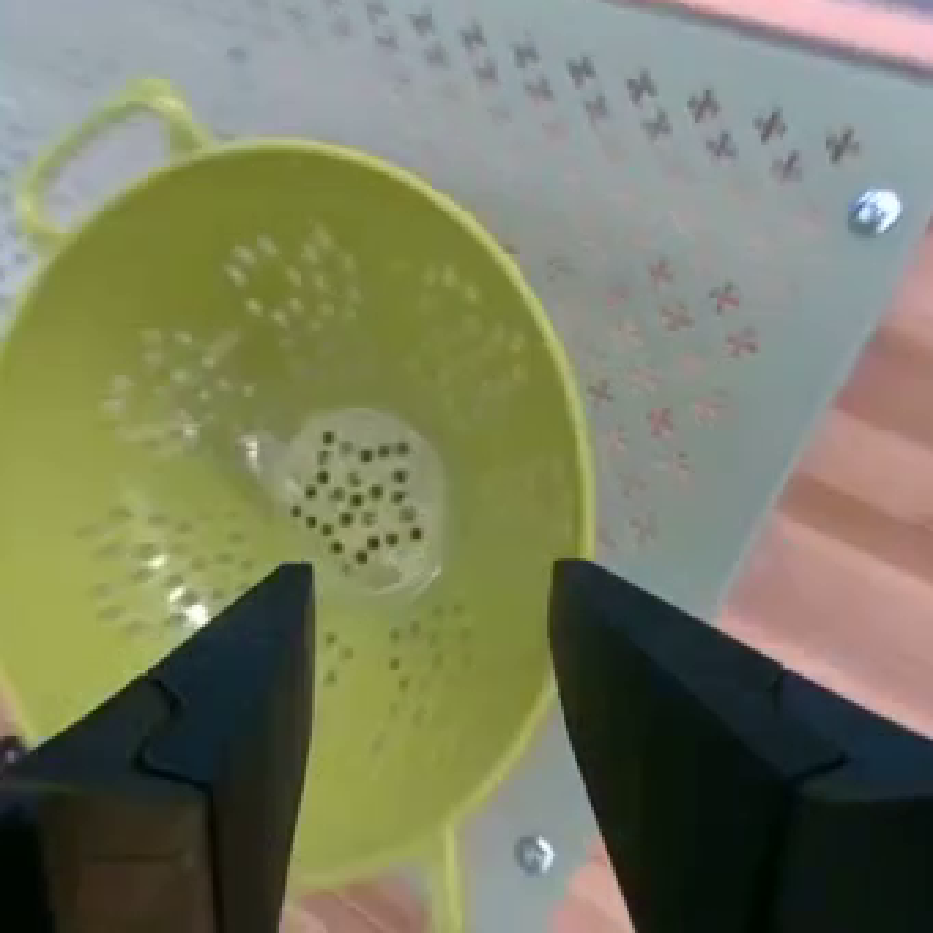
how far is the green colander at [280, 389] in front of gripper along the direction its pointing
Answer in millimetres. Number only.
141
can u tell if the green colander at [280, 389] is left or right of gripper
left
